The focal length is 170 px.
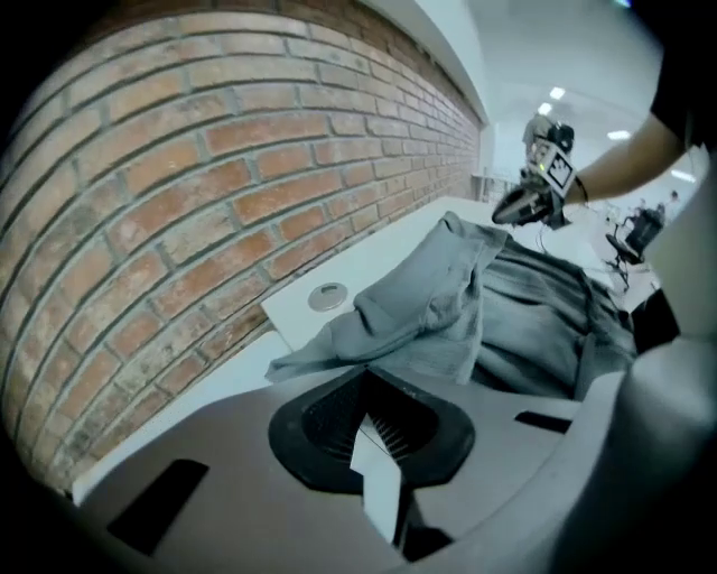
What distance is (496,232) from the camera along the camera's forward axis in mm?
315

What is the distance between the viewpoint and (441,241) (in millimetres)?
311

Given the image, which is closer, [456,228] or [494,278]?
[494,278]

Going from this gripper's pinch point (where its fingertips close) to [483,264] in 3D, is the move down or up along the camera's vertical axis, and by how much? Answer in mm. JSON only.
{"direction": "up", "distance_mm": 89}

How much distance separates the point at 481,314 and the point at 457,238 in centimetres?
20.7

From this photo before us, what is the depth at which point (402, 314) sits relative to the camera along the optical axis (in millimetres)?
199

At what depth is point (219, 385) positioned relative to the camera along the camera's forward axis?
17.2 cm

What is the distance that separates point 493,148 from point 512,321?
9.180 ft

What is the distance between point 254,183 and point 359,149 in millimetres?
267

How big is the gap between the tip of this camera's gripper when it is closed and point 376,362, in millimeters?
58

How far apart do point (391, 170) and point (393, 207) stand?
0.122 m

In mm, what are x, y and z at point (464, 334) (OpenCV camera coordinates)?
(106, 52, 157)

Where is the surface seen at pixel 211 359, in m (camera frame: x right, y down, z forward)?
(-0.290, 0.143, 0.244)

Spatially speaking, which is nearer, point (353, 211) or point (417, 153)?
point (353, 211)

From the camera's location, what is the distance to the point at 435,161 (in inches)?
26.96

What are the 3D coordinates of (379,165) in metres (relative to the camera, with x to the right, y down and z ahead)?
(0.047, -0.339, 0.419)

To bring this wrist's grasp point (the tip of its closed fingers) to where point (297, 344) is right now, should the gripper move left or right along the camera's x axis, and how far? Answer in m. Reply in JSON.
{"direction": "left", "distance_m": 0.094}

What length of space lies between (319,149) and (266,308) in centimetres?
32.2

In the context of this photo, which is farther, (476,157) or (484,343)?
(476,157)

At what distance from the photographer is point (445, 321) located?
0.172m

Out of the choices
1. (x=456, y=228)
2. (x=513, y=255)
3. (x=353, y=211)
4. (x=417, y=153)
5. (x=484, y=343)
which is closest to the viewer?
(x=484, y=343)

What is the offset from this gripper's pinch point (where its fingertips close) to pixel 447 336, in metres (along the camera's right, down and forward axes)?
(0.081, 0.001, 0.052)

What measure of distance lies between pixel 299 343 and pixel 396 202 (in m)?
0.529

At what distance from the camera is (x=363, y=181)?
39.9cm

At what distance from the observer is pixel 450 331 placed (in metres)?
0.165

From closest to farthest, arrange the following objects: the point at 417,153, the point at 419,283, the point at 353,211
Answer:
the point at 419,283 → the point at 353,211 → the point at 417,153

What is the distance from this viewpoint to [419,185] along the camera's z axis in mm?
635
